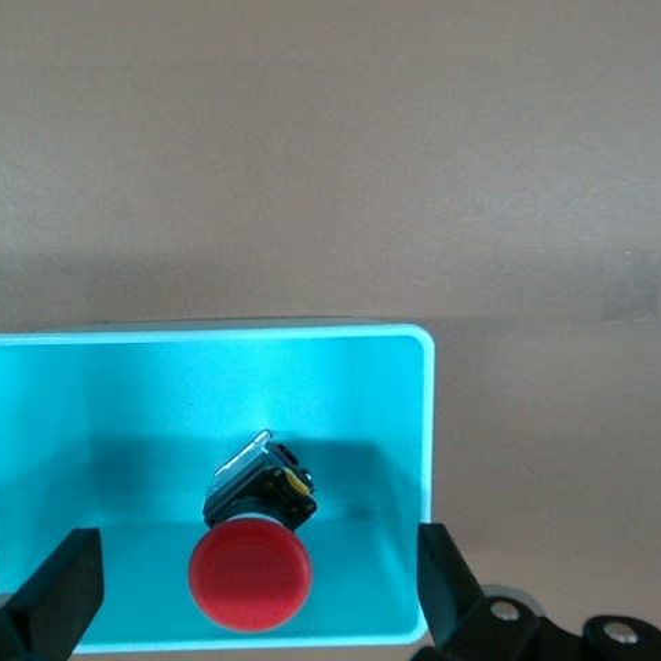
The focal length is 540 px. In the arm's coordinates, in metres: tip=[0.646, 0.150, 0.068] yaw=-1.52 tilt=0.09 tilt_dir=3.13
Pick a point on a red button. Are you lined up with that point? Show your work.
Red button: at (248, 580)
Going straight down, the gripper lands at: (262, 538)
Error right in the image ≈ -0.005 m
Error up in the image ≈ -0.012 m
Image right, in the arm's axes = (cos(yaw), sin(yaw)) = (cos(-1.52), sin(-1.52)) = (0.051, -0.999)
Image up, in the arm's axes = (-sin(yaw), cos(yaw)) = (0.999, 0.051)
Move = error right * image right + error up * image up = -0.005 * (0.051, -0.999) + (-0.012) * (0.999, 0.051) = (-0.012, 0.004) m
New position = tip + move = (0.646, 0.150) + (-0.012, 0.004) = (0.634, 0.154) m
Length of the move = sqrt((-0.012)^2 + 0.004^2) = 0.013 m
Lined up (within 0.02 m)? 0.013 < 0.02, so yes
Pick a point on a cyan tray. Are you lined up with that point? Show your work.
Cyan tray: at (32, 415)
Going straight down, the gripper lands at: (262, 538)
Error right in the image ≈ -0.084 m
Error up in the image ≈ 0.031 m
Image right, in the arm's axes = (cos(yaw), sin(yaw)) = (cos(-1.52), sin(-1.52)) = (0.051, -0.999)
Image up, in the arm's axes = (-sin(yaw), cos(yaw)) = (0.999, 0.051)
Move = error right * image right + error up * image up = -0.084 * (0.051, -0.999) + 0.031 * (0.999, 0.051) = (0.027, 0.085) m
New position = tip + move = (0.646, 0.150) + (0.027, 0.085) = (0.673, 0.235) m
Length of the move = sqrt(0.027^2 + 0.085^2) = 0.089 m
Lined up (within 0.02 m)? 0.089 >= 0.02, so no
